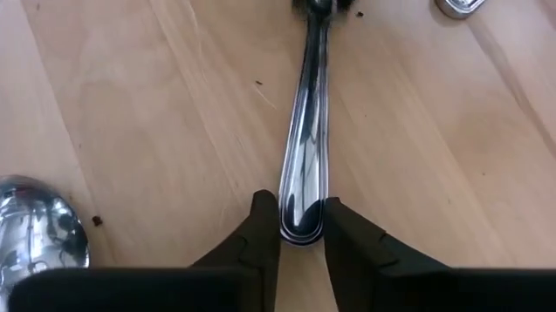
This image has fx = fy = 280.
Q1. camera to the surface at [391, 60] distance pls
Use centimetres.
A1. 10.2cm

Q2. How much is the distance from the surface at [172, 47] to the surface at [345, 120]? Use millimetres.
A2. 63mm

